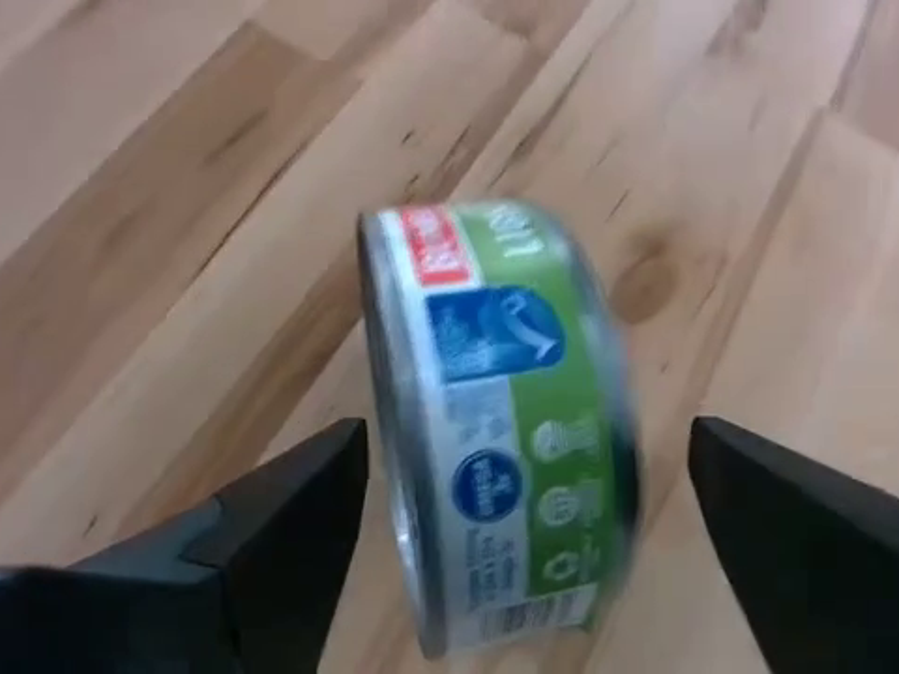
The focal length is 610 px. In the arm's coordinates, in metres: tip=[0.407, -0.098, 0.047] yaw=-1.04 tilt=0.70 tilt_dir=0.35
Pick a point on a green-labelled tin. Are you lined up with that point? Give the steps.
Green-labelled tin: pixel (497, 354)
Where the gripper would land if lowered straight down: (537, 448)
Gap right in the image ~ -0.012 m
Gap up in the image ~ 0.008 m
Image right, in the arm's axes = (cos(yaw), sin(yaw)) = (cos(-1.04), sin(-1.04)) = (0.506, -0.862)
Image up, in the arm's axes = (-sin(yaw), cos(yaw)) = (0.862, 0.506)
Move = gap right * image right + gap up * image up = -0.012 * (0.506, -0.862) + 0.008 * (0.862, 0.506) = (0.001, 0.014) m
Target = tip + move = (0.407, -0.098) + (0.001, 0.014) = (0.408, -0.084) m
Length of the move = sqrt(0.001**2 + 0.014**2) = 0.014 m
Lined up (within 0.02 m)? 0.014 < 0.02, so yes
